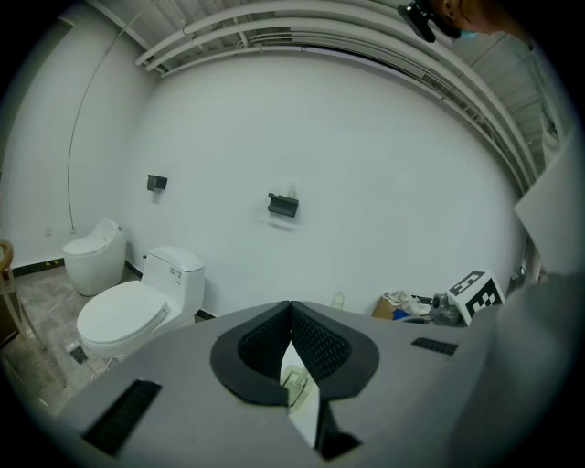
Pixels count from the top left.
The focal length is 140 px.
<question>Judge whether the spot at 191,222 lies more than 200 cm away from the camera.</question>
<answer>no</answer>
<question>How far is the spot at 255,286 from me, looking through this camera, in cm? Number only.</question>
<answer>89</answer>
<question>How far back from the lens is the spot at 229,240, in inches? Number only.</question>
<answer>34</answer>
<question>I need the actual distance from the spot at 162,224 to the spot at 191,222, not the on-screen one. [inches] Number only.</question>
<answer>14</answer>
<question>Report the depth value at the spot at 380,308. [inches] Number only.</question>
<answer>29</answer>
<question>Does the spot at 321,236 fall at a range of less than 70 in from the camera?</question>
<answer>yes</answer>
